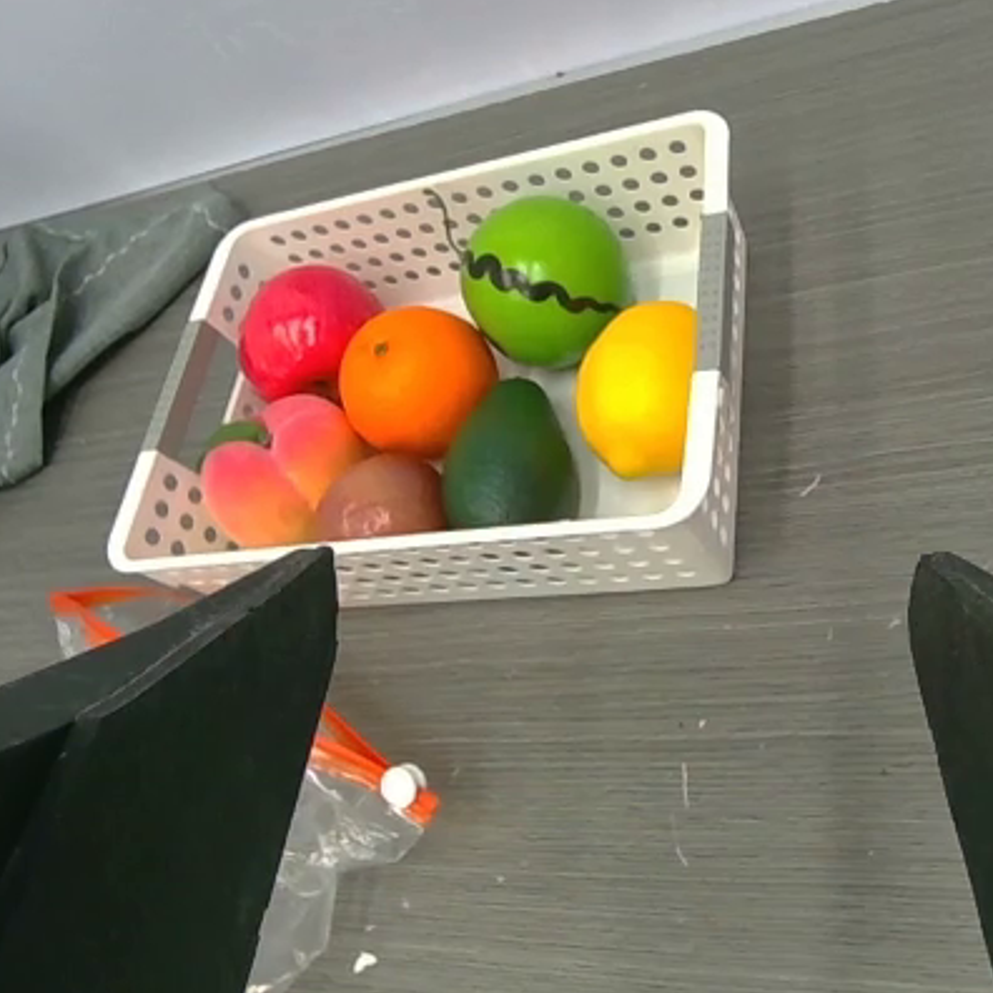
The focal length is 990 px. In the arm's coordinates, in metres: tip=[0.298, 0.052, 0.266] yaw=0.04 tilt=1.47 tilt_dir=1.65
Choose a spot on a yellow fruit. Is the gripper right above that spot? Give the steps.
Yellow fruit: at (633, 392)
Spot straight below the gripper: (890, 871)
Gap right in the image ~ -0.071 m
Gap up in the image ~ 0.183 m
Image right, in the arm's axes = (cos(yaw), sin(yaw)) = (cos(0.04), sin(0.04)) = (0.999, 0.040)
Image up, in the arm's axes = (-sin(yaw), cos(yaw)) = (-0.040, 0.999)
Move = gap right * image right + gap up * image up = -0.071 * (0.999, 0.040) + 0.183 * (-0.040, 0.999) = (-0.078, 0.180) m
Target = tip + move = (0.298, 0.052) + (-0.078, 0.180) = (0.220, 0.232) m
Length of the move = sqrt((-0.078)**2 + 0.180**2) = 0.196 m
Lined up (within 0.02 m)? 0.196 >= 0.02, so no
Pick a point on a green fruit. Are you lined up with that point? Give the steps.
Green fruit: at (542, 277)
Spot straight below the gripper: (890, 871)
Gap right in the image ~ -0.107 m
Gap up in the image ~ 0.244 m
Image right, in the arm's axes = (cos(yaw), sin(yaw)) = (cos(0.04), sin(0.04)) = (0.999, 0.040)
Image up, in the arm's axes = (-sin(yaw), cos(yaw)) = (-0.040, 0.999)
Move = gap right * image right + gap up * image up = -0.107 * (0.999, 0.040) + 0.244 * (-0.040, 0.999) = (-0.117, 0.239) m
Target = tip + move = (0.298, 0.052) + (-0.117, 0.239) = (0.181, 0.291) m
Length of the move = sqrt((-0.117)**2 + 0.239**2) = 0.266 m
Lined up (within 0.02 m)? 0.266 >= 0.02, so no
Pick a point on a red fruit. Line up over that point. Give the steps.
Red fruit: at (299, 327)
Spot straight below the gripper: (890, 871)
Gap right in the image ~ -0.247 m
Gap up in the image ~ 0.262 m
Image right, in the arm's axes = (cos(yaw), sin(yaw)) = (cos(0.04), sin(0.04)) = (0.999, 0.040)
Image up, in the arm's axes = (-sin(yaw), cos(yaw)) = (-0.040, 0.999)
Move = gap right * image right + gap up * image up = -0.247 * (0.999, 0.040) + 0.262 * (-0.040, 0.999) = (-0.257, 0.252) m
Target = tip + move = (0.298, 0.052) + (-0.257, 0.252) = (0.041, 0.304) m
Length of the move = sqrt((-0.257)**2 + 0.252**2) = 0.360 m
Already lined up (within 0.02 m)? 0.360 >= 0.02, so no
